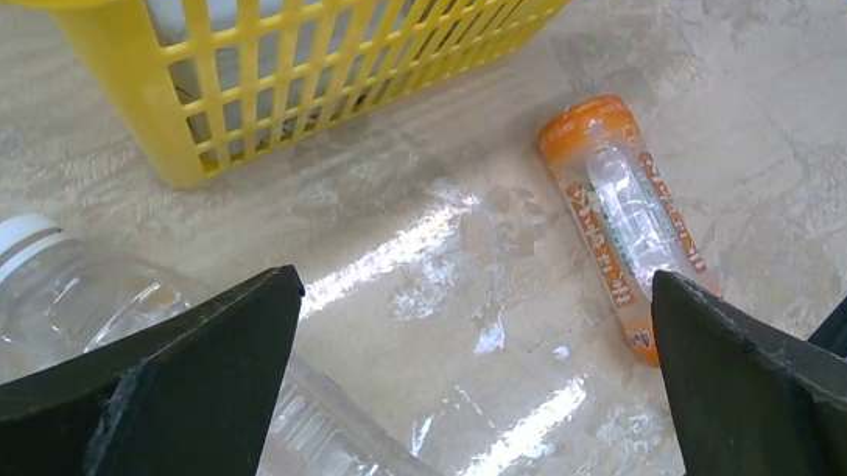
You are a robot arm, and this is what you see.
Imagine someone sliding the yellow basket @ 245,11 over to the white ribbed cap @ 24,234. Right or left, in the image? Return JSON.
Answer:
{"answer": "left"}
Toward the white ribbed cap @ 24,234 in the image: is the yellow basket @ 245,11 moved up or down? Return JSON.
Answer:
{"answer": "down"}
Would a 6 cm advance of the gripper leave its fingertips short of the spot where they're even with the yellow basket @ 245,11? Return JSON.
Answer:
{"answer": true}
